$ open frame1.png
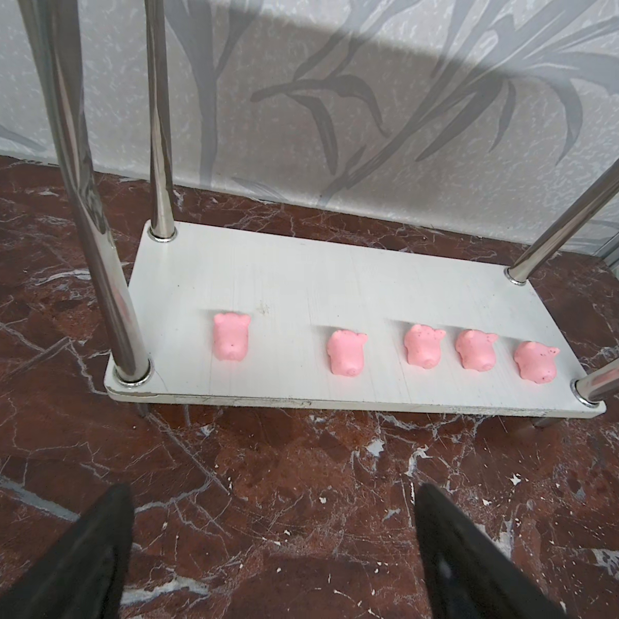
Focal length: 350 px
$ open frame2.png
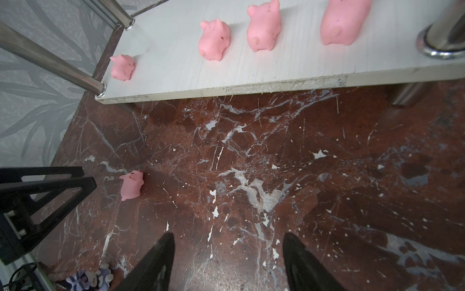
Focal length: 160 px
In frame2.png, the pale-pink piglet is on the left.
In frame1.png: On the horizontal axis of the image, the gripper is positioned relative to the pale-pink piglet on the left.
